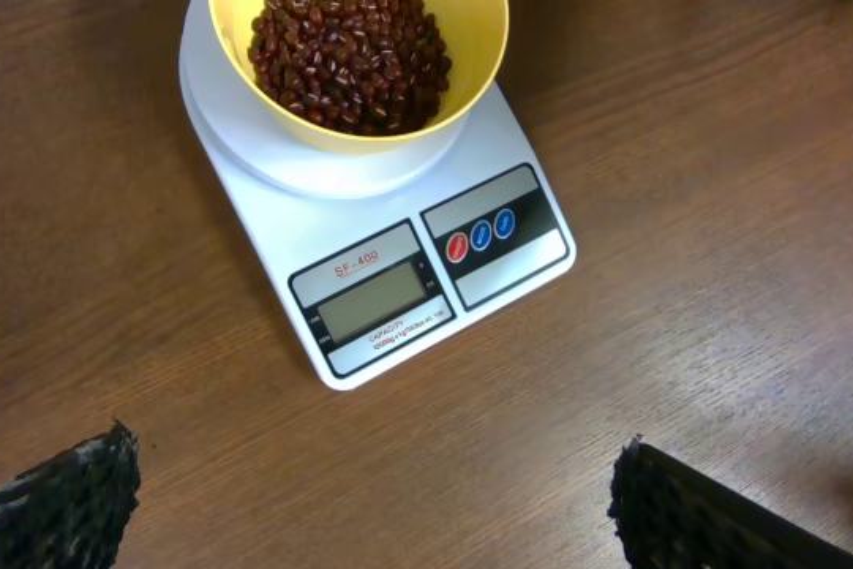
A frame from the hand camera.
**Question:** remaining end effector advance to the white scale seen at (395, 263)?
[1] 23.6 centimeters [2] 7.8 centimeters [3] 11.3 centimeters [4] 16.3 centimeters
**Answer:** 4

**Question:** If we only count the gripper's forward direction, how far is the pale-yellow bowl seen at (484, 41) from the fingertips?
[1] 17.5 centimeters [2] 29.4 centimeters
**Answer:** 1

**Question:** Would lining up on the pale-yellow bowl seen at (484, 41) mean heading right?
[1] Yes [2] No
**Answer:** 1

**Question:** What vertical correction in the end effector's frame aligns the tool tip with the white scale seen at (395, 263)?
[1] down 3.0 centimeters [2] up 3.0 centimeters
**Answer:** 1

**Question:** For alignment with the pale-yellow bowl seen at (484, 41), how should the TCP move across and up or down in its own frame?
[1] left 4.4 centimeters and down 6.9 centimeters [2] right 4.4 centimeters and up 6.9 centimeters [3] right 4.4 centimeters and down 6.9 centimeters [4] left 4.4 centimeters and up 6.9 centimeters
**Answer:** 2

